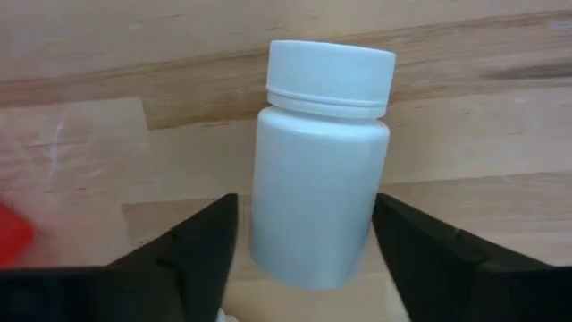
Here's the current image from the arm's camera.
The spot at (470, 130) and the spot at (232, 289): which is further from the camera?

spot at (232, 289)

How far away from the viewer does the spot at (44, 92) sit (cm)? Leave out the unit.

10.8

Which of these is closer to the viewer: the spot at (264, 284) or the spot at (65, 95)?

spot at (65, 95)

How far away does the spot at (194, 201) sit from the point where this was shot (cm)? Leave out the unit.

12.1

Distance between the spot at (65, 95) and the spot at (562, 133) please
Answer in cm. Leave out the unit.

18.7

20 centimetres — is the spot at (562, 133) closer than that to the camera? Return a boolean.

True

